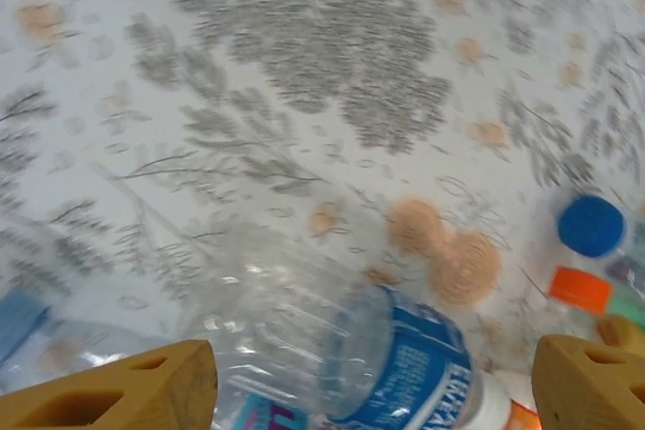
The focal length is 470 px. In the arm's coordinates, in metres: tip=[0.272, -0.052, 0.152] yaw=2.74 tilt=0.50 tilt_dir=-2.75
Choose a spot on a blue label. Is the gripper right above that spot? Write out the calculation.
Blue label: at (413, 406)
Going straight down, the gripper lands at: (269, 235)
Error right in the image ≈ 0.046 m
Error up in the image ≈ -0.064 m
Image right, in the arm's axes = (cos(yaw), sin(yaw)) = (cos(2.74), sin(2.74)) = (-0.920, 0.391)
Image up, in the arm's axes = (-sin(yaw), cos(yaw)) = (-0.391, -0.920)
Move = error right · image right + error up · image up = 0.046 · (-0.920, 0.391) + (-0.064) · (-0.391, -0.920) = (-0.017, 0.077) m
New position = tip + move = (0.272, -0.052) + (-0.017, 0.077) = (0.255, 0.025) m
Distance to move = √((-0.017)² + 0.077²) = 0.079 m
Lined up (within 0.02 m)? 0.079 ≥ 0.02, so no
